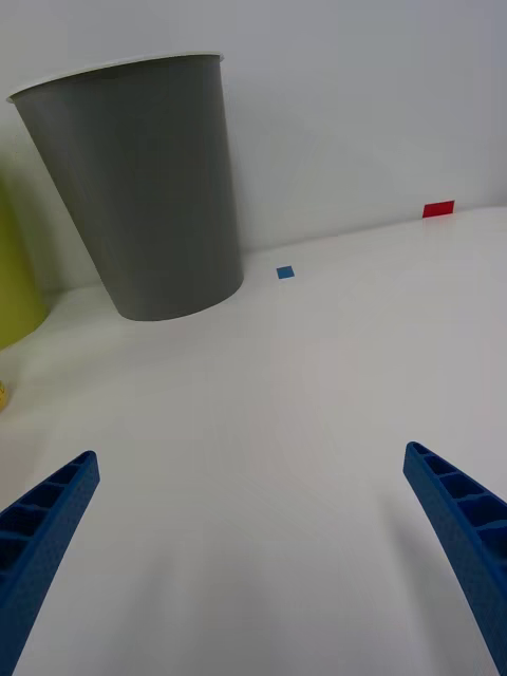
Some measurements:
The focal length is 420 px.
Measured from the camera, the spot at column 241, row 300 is 45cm away.
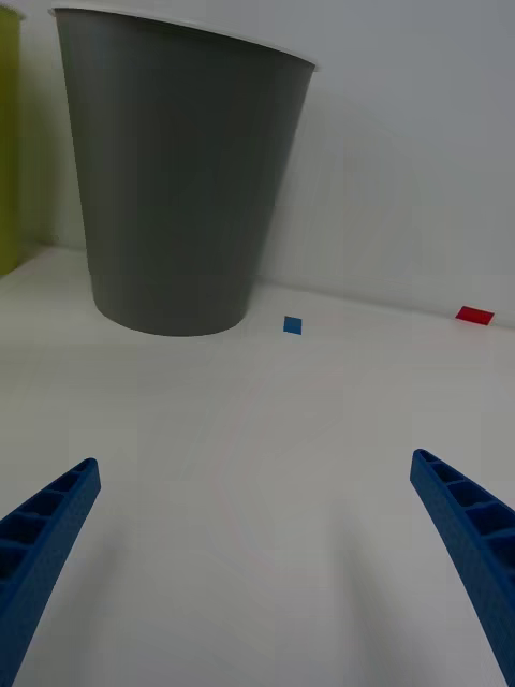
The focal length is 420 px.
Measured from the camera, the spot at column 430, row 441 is 31cm away.
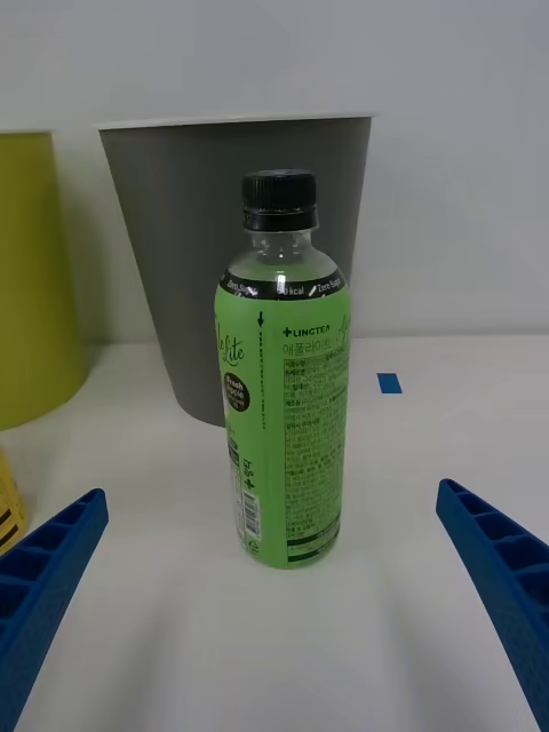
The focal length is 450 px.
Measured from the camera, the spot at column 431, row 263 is 48cm away.
